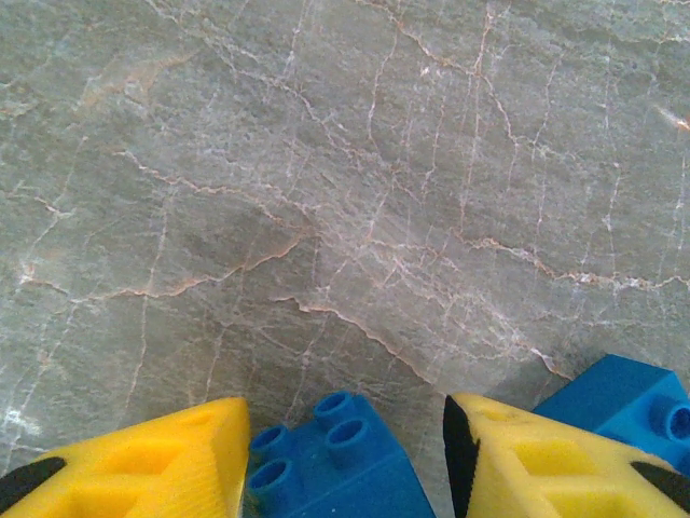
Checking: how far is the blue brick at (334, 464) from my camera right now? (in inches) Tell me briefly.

Looks like 3.2 inches.

